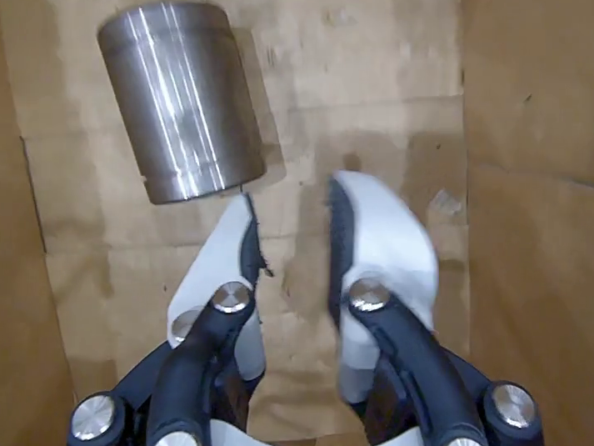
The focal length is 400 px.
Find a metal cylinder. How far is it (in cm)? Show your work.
Position in the image: (172, 57)
Endpoints: (155, 4), (215, 192)
Span in the image = √((215 - 155)² + (192 - 4)²) = 197 px
Physical span ≈ 7.2 cm
Distance = focal length × physical span / span in the image = 400 × 7.2 / 197 = 14.6 cm
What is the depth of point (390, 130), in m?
0.196
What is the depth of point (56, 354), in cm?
20.8
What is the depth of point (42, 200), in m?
0.201
